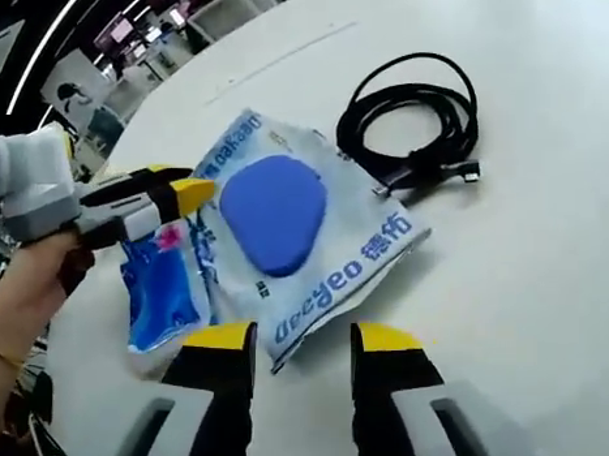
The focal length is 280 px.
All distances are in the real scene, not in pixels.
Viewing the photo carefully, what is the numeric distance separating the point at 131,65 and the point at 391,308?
12.332ft

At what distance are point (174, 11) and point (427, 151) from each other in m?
3.50

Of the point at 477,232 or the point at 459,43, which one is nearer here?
the point at 477,232

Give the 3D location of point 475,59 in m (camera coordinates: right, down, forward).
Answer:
(0.164, -0.154, 0.186)

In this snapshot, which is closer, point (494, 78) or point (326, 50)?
point (494, 78)

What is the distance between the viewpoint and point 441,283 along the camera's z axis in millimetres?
126

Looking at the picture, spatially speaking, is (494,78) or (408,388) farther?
(494,78)

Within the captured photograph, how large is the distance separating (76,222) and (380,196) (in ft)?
0.67

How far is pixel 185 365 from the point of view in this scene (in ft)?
0.25

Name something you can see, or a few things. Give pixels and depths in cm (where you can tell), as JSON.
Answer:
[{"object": "small blue packet", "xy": [164, 283], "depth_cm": 19.7}, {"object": "white Deeyeo bag", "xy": [287, 218], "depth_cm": 17.9}, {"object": "black cable coil", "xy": [411, 127]}, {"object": "long slotted strip", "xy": [287, 57], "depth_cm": 36.5}]

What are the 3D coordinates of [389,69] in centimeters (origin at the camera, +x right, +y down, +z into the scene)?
(8.6, -15.7, 23.3)

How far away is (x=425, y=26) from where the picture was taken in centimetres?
24.8

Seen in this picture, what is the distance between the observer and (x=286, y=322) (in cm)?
13.9

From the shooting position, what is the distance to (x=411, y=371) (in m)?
0.07

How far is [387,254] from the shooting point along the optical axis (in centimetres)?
12.4

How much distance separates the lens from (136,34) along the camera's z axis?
2220mm

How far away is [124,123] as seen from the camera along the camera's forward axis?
2.28 m

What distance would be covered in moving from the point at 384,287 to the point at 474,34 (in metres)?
0.29
